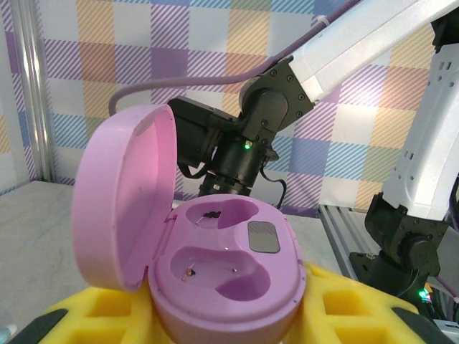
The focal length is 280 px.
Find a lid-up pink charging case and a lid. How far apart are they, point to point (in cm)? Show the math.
Lid-up pink charging case: at (219, 258), depth ≈ 7.3 cm
Lid: at (109, 207), depth ≈ 4.8 cm
Gap across the image ≈ 2.5 cm
Depth gap = 7.3 − 4.8 = 2.5 cm
Total distance = √(gap across the image² + depth gap²) = √(2.5² + 2.5²) = 3.5 cm
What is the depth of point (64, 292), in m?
0.372
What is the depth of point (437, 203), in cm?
32.8
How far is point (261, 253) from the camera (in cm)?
7.2
